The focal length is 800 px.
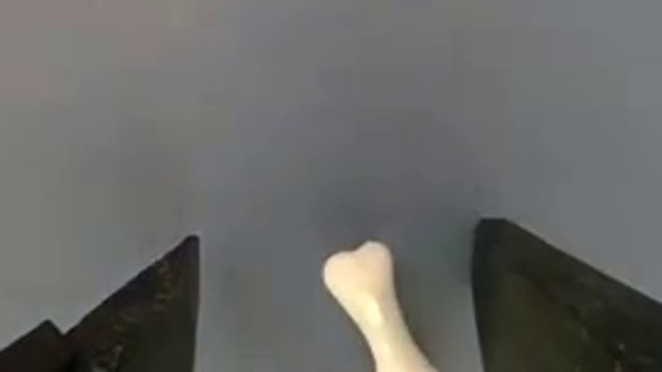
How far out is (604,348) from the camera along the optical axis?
0.077 metres

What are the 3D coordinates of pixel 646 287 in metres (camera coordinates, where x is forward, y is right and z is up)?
(0.115, 0.042, -0.013)

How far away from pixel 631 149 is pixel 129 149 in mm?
68

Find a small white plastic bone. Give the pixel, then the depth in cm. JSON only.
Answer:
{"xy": [385, 336], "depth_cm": 11.1}

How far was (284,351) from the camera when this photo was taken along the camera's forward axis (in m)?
0.113

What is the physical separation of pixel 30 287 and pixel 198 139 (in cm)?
3.2

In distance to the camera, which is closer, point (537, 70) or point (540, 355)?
point (540, 355)

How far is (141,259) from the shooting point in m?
0.110

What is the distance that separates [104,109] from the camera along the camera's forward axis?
107 mm

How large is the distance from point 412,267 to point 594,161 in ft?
0.093

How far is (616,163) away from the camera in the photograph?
0.369 feet

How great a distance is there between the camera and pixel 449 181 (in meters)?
0.111

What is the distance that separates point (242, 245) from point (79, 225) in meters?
0.023

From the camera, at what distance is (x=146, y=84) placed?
0.107m

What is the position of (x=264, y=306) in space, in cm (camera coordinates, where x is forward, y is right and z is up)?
(11.2, -1.0, -1.7)

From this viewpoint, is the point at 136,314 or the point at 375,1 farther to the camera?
the point at 375,1

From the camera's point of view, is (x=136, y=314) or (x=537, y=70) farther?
(x=537, y=70)

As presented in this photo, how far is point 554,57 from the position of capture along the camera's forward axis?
0.110 meters
